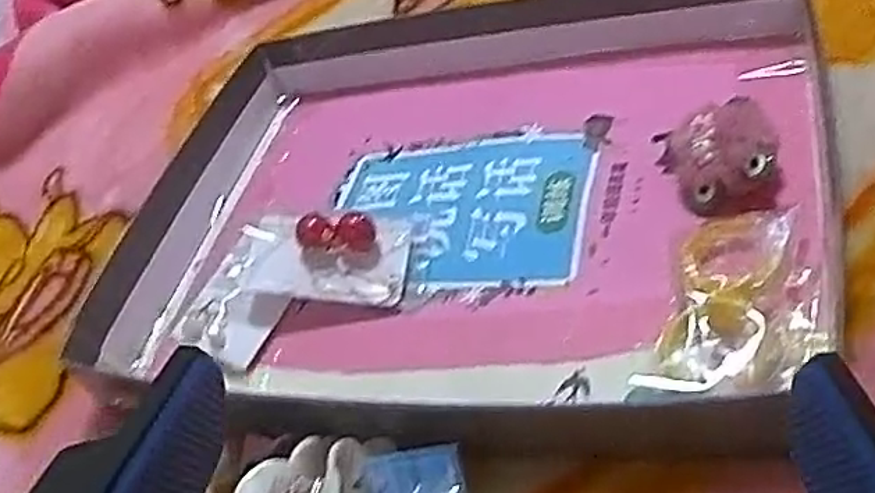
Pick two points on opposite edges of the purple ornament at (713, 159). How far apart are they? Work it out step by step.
True size ≈ 4.8 cm
Edges: (662, 169), (781, 148)
Apparent size = √((781 − 662)² + (169 − 148)²) = 121 px
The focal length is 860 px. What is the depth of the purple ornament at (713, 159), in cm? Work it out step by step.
Depth = focal length × true size ÷ apparent size = 860 × 4.8 ÷ 121 = 34.1 cm
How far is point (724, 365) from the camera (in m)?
0.257
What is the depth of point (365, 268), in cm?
34.3
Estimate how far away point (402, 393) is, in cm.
30.4
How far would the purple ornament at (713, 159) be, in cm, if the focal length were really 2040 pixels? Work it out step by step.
Depth = focal length × true size ÷ apparent size = 2040 × 4.8 ÷ 121 = 80.9 cm
